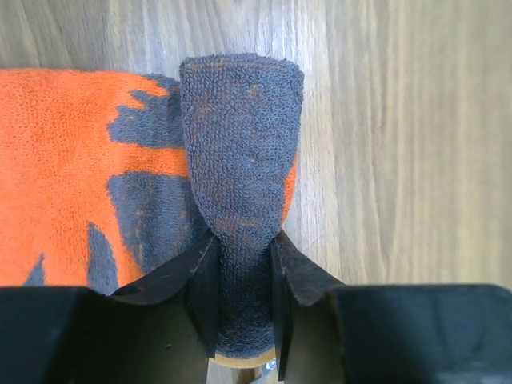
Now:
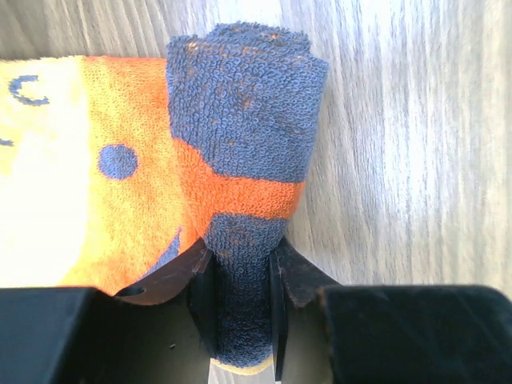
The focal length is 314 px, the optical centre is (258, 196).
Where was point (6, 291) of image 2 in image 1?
on the gripper
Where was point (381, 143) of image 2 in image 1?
[396, 193]
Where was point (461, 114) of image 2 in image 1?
[445, 174]
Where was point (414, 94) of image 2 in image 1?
[418, 157]
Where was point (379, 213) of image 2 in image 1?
[392, 248]
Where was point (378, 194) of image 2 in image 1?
[392, 233]
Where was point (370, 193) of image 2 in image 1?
[386, 232]
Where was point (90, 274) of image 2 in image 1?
hidden
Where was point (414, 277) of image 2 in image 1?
hidden
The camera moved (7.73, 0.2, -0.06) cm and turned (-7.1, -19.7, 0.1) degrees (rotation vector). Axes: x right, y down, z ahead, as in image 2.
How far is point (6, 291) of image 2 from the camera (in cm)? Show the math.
Same point in image 1: it moves with the camera, so can't triangulate
Depth ~ 3.4 cm
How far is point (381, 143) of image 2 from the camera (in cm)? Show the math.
Same point in image 1: (396, 193)
Lens distortion: small
Corrected for the turn = (396, 193) rotated by (7.1, 19.7, -0.1) degrees = (558, 147)
Parallax in x = 558 - 381 = 177 px
Pixels from centre = 558 - 258 = 300 px
Depth = (focal length * move right - pixels from centre * move ahead) / parallax = (314 * 7.73 - 300 * (-0.06)) / 177 = (2427.22 - (-18)) / 177 = 2445.22 / 177 = 13.8 cm
